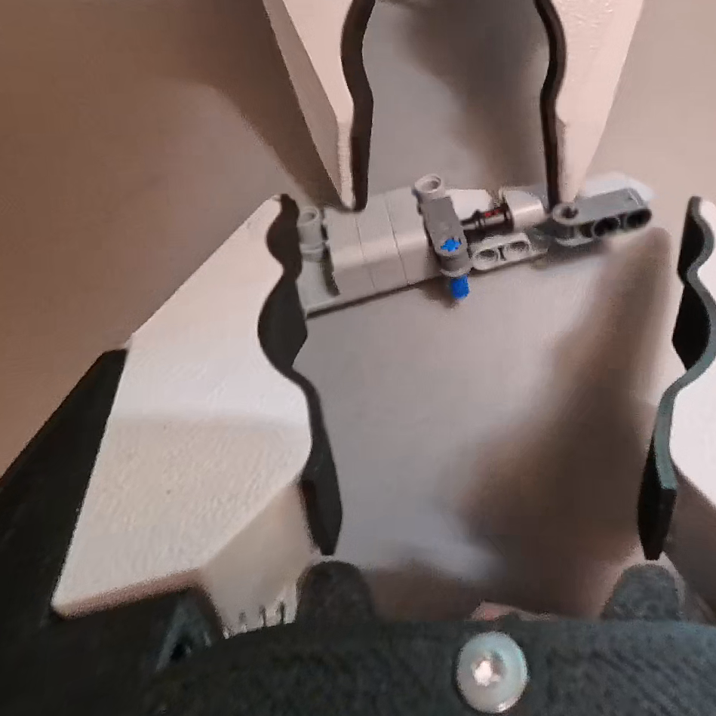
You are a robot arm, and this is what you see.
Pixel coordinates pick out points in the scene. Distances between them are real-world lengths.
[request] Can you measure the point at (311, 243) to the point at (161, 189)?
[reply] Looks like 1.8 inches.
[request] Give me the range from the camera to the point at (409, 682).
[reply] Maybe 2.2 inches.
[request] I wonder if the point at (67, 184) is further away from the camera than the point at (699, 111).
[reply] Yes
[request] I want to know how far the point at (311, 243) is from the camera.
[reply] Depth: 6.1 inches.
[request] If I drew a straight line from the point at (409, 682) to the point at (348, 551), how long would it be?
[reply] 3.8 inches or so.
